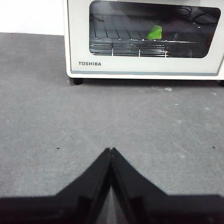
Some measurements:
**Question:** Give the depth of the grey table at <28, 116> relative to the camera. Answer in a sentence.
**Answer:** The grey table at <28, 116> has a depth from the camera of 13 inches.

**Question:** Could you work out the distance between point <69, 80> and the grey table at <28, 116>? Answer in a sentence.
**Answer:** Going straight from point <69, 80> to the grey table at <28, 116> covers 5 inches.

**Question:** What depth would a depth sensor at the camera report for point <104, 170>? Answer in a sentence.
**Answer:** Point <104, 170> is at a depth of 4 inches.

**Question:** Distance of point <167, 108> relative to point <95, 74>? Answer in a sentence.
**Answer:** From point <95, 74> to point <167, 108> it is 6 inches.

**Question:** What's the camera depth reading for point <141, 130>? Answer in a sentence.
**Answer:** From the lens, point <141, 130> is about 13 inches away.

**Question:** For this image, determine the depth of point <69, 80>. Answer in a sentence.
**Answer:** The distance between the camera and point <69, 80> comes out to 17 inches.

